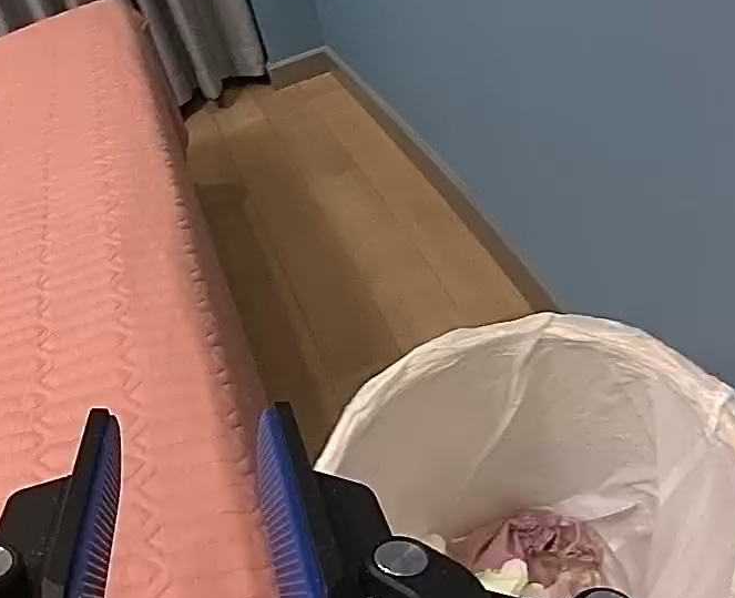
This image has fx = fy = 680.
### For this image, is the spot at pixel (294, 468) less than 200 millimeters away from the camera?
Yes.

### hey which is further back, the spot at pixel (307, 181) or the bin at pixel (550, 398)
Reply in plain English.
Seen from the camera, of the spot at pixel (307, 181) and the bin at pixel (550, 398) the further one is the spot at pixel (307, 181).

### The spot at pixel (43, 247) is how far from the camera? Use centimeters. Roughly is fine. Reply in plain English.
Along the camera's viewing axis, the spot at pixel (43, 247) is 56 centimeters out.

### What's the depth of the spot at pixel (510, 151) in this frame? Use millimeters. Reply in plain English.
Along the camera's viewing axis, the spot at pixel (510, 151) is 1001 millimeters out.

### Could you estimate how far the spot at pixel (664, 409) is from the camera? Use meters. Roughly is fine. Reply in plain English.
The distance from the camera to the spot at pixel (664, 409) is 0.38 meters.

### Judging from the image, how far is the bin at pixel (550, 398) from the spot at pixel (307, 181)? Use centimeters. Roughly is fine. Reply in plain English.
The estimated distance from the spot at pixel (307, 181) to the bin at pixel (550, 398) is 110 centimeters.

